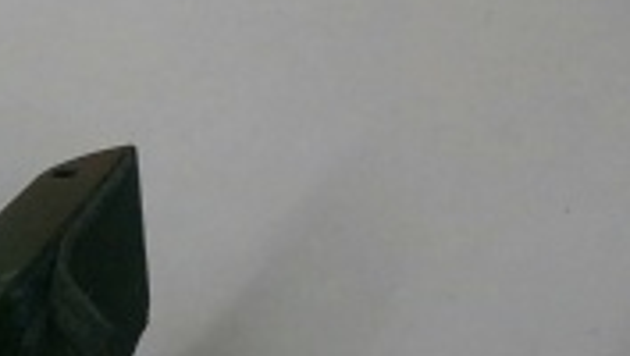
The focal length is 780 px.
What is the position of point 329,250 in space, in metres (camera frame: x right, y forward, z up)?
(0.003, 0.162, -0.015)

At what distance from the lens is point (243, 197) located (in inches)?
6.43

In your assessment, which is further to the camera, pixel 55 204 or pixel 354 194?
pixel 354 194

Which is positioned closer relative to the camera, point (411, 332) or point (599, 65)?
point (411, 332)

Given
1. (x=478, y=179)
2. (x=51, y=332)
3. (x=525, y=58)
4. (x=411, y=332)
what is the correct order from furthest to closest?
(x=525, y=58), (x=478, y=179), (x=411, y=332), (x=51, y=332)

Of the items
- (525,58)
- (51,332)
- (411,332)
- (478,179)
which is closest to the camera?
(51,332)

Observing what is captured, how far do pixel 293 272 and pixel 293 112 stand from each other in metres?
0.040

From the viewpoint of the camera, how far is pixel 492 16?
0.694 ft

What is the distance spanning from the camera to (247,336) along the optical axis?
148 millimetres

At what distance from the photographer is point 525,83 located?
201 millimetres

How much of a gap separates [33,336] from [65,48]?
4.49 inches

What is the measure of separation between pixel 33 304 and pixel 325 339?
0.289 ft

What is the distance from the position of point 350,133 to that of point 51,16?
0.237ft

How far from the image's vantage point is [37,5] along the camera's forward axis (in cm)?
17.6

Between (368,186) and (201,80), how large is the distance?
0.147 ft

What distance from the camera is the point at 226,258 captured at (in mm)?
155

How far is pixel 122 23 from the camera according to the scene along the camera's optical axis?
0.589ft

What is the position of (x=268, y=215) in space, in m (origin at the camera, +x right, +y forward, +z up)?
(-0.010, 0.163, -0.008)

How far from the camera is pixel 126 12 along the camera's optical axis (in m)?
0.181

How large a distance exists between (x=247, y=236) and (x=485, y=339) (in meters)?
0.054

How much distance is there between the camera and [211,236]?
15.7 centimetres

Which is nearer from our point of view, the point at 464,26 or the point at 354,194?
the point at 354,194

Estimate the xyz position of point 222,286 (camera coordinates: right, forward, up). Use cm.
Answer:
(-1.8, 15.2, -2.1)
